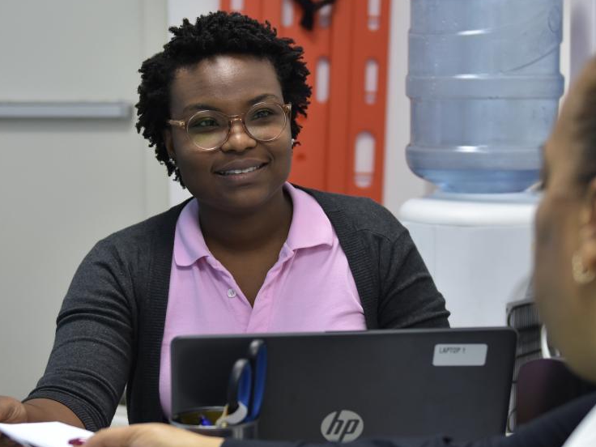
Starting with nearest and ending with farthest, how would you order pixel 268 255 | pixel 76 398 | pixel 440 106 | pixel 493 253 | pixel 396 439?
pixel 396 439
pixel 76 398
pixel 268 255
pixel 493 253
pixel 440 106

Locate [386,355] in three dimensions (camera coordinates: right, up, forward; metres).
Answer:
(0.10, -0.15, 1.17)

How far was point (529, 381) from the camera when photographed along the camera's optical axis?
1540 millimetres

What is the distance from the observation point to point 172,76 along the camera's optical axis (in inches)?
70.9

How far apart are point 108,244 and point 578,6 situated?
5.71 ft

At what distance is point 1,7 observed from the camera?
3579mm

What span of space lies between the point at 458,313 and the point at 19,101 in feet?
5.98

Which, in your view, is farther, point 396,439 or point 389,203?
point 389,203

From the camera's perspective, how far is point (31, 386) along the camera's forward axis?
3741mm

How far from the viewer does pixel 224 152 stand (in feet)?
5.68

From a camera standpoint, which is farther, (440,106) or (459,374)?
(440,106)

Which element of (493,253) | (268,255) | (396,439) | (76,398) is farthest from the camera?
(493,253)

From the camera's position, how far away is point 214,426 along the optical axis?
1151 millimetres

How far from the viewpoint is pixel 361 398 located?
1.19m

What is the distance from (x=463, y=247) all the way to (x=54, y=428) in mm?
1516

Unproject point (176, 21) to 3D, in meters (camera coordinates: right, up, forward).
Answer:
(-0.40, 0.67, 3.45)

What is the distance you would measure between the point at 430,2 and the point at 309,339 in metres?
2.20

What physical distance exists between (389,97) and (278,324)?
1.89 metres

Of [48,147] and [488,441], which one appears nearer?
[488,441]

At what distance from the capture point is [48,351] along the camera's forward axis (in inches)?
148

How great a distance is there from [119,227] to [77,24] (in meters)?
0.72

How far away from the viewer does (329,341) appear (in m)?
1.16

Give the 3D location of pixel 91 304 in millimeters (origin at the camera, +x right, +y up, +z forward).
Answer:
(-329, -128, 1654)
